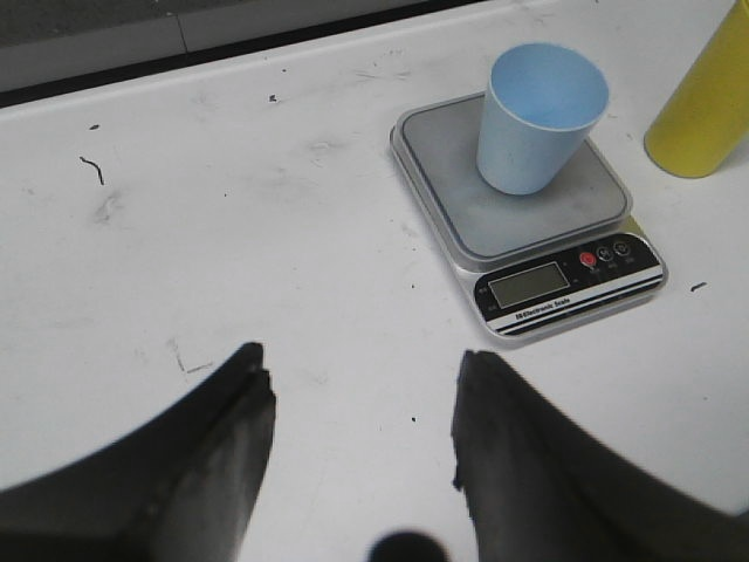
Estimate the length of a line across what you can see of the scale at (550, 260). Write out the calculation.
Physical size ≈ 14.5 cm
Edges: (442, 248), (607, 166)
Size in pixels = √((607 - 442)² + (248 - 166)²) = 184 px
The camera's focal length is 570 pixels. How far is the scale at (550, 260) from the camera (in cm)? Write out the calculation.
Depth = focal length × physical size / size in pixels = 570 × 14.5 / 184 = 44.9 cm
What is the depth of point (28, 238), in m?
0.42
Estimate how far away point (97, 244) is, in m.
0.42
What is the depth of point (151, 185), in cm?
45.0
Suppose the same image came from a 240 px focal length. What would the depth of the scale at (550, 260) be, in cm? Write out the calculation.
Depth = focal length × physical size / size in pixels = 240 × 14.5 / 184 = 18.9 cm
